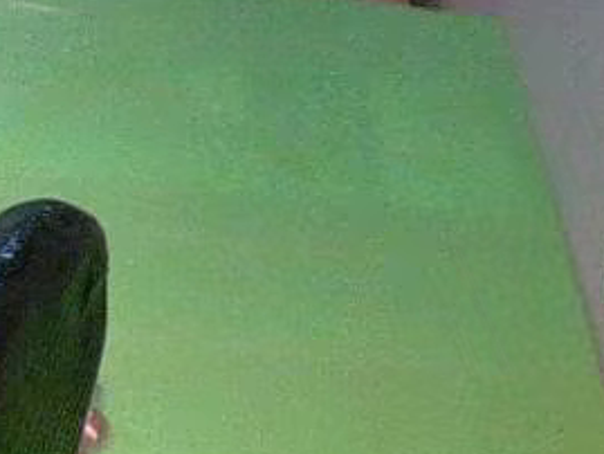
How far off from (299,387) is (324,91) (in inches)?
7.97

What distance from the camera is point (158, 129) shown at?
1.475 ft

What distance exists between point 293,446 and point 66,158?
0.609ft

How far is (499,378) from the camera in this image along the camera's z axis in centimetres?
35.4

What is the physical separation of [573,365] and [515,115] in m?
0.17

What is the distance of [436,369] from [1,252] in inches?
11.36

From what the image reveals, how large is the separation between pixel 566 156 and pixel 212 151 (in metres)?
0.17

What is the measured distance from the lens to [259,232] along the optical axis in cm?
40.2

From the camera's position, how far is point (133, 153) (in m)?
0.43

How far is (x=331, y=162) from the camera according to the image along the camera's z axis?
1.458ft

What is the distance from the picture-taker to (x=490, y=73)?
52.2cm

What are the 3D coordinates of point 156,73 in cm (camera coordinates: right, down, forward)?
(-7.9, -8.4, 48.7)

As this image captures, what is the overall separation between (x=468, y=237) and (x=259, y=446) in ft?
0.49

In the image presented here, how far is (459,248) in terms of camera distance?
408mm

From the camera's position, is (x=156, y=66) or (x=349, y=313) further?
(x=156, y=66)

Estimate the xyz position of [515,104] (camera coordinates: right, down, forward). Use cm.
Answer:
(11.9, -6.8, 50.0)

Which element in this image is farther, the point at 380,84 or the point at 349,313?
the point at 380,84

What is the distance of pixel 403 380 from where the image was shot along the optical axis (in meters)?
0.35

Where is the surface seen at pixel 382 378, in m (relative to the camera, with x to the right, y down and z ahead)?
(0.031, 0.058, 0.348)

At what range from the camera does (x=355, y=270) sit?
0.39 m
